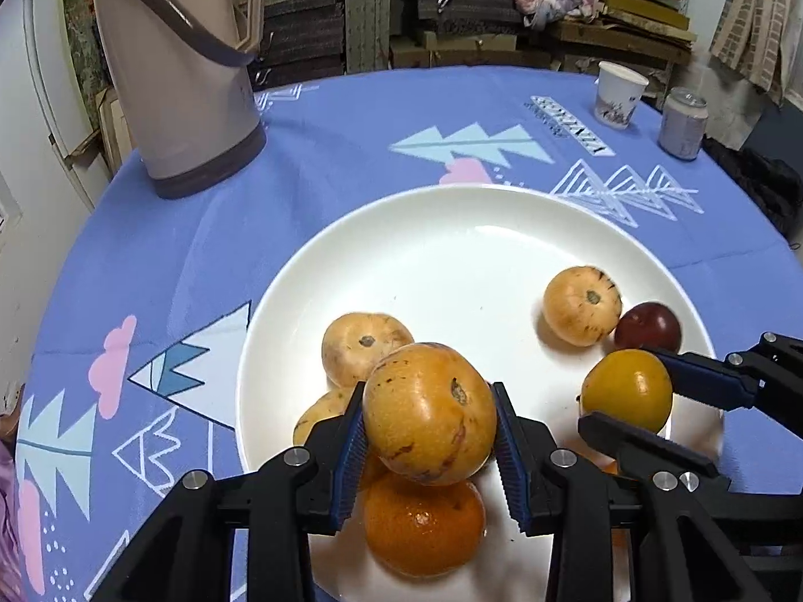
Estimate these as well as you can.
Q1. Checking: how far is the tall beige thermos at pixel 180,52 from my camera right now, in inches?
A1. Roughly 7.5 in.

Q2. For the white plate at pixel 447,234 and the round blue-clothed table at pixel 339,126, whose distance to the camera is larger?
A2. The round blue-clothed table.

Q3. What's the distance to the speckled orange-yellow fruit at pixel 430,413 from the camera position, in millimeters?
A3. Roughly 87 mm.

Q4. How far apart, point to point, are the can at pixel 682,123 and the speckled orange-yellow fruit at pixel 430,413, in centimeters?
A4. Roughly 47.7 cm.

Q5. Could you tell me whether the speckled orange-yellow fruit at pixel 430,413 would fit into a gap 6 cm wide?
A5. Yep.

